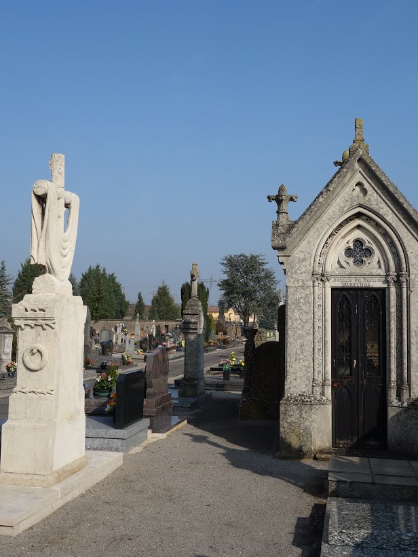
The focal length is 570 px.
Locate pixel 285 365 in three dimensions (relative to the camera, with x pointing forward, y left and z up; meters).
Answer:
(9.97, -1.33, -1.52)

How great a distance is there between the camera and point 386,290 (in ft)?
32.5

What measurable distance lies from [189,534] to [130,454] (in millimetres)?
3946

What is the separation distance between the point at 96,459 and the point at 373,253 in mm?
5775

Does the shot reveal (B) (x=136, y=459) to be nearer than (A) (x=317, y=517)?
No

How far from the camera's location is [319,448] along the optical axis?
9763mm

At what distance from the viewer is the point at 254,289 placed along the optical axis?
66.7 m

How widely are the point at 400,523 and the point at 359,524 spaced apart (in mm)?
397

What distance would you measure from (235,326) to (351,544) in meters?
67.1

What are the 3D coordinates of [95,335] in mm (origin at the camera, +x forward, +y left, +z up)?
(39988, 7975, -4001)

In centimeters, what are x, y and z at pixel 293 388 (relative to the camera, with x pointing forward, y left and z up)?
(987, -146, -190)

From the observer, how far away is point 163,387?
1287 cm

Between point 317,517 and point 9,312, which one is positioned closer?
point 317,517

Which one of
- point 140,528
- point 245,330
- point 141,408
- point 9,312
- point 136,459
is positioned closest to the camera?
point 140,528

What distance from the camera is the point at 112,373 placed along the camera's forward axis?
45.9 feet

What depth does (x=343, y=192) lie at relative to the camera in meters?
10.1

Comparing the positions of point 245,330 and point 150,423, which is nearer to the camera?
point 150,423

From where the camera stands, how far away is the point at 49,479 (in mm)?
7134

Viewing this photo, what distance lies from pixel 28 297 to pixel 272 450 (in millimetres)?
5381

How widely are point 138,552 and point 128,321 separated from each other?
5628 cm

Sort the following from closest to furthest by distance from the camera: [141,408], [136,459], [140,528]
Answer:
[140,528]
[136,459]
[141,408]

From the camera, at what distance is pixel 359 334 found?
9.95 m

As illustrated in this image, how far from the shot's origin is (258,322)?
58061mm
